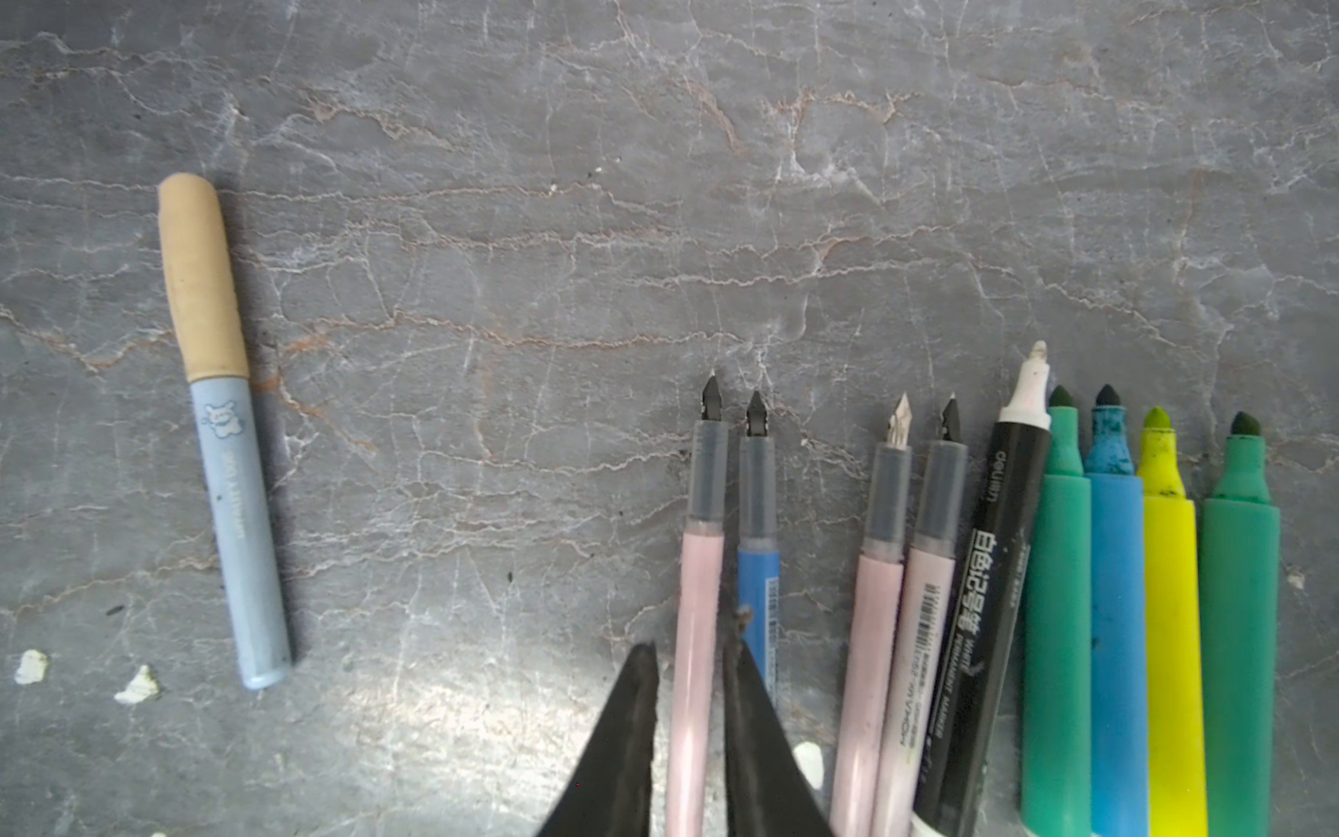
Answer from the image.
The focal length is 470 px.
Can you estimate how long the grey-blue pen located at x=202, y=298 is? Measure in metres. Answer: 0.136 m
Give the depth of the pink pen located at x=704, y=530 relative to the camera. Measure in metres. Answer: 0.134 m
From the camera, how far is the grey-blue pen located at x=202, y=298? Measure in metres. Answer: 0.133 m
So how far is the pink pen located at x=704, y=530 from the grey-blue pen located at x=202, y=298? Measure in metres. Answer: 0.154 m
